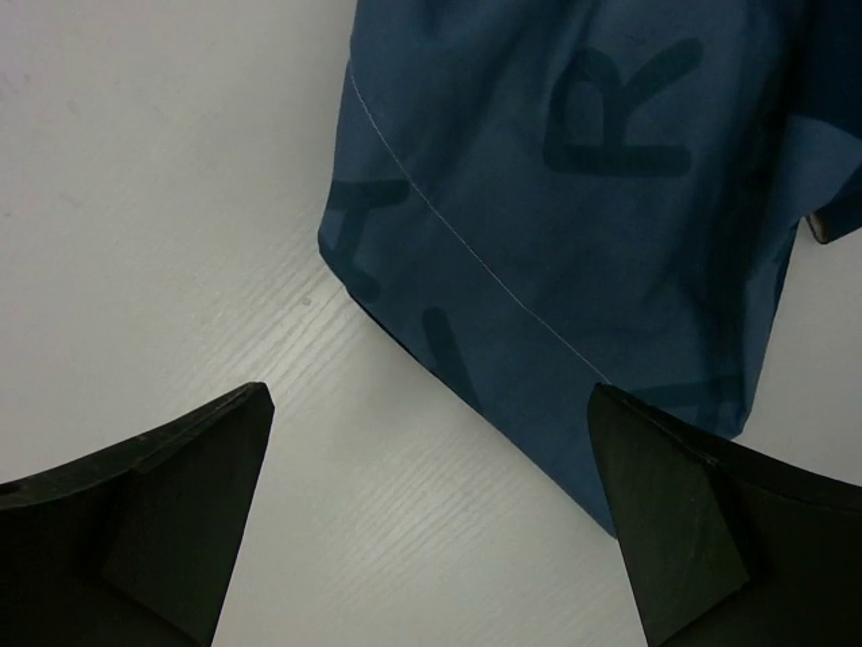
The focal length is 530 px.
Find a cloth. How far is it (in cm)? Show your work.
Position in the image: (575, 182)
Edges: (330, 266), (785, 266)
Span in pixels = 785 - 330 = 455 px
True span ≈ 17.6 cm
Distance = focal length · true span / span in pixels = 530 · 17.6 / 455 = 20.5 cm
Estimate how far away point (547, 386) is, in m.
0.225
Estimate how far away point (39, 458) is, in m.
0.238
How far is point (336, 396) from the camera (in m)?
0.228
